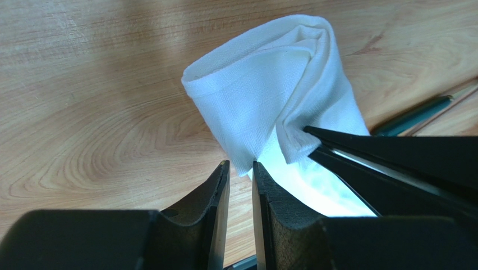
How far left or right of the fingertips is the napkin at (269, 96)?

right 15 millimeters

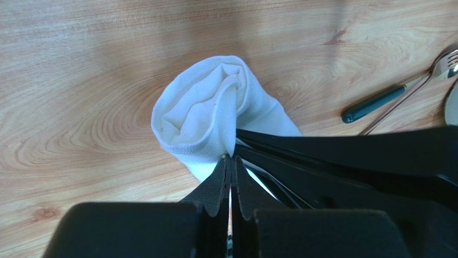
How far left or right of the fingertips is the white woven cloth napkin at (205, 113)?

left 16 millimeters

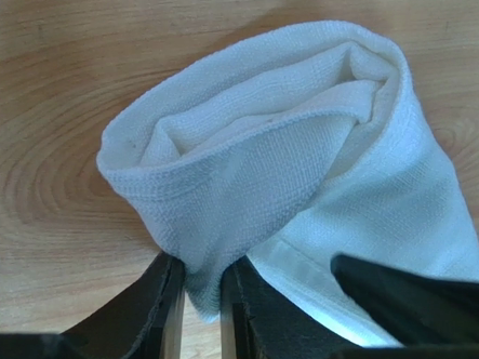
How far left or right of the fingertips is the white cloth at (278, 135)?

right 20 millimeters

